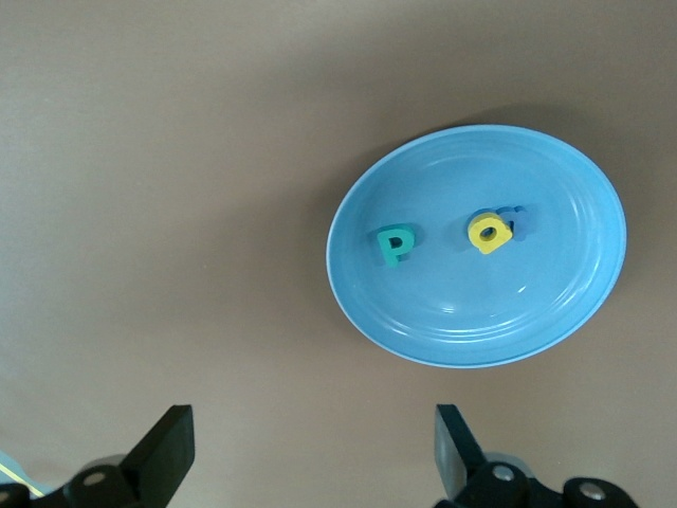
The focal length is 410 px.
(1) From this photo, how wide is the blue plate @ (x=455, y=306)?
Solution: ~0.193m
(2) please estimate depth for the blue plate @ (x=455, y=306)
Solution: ~0.323m
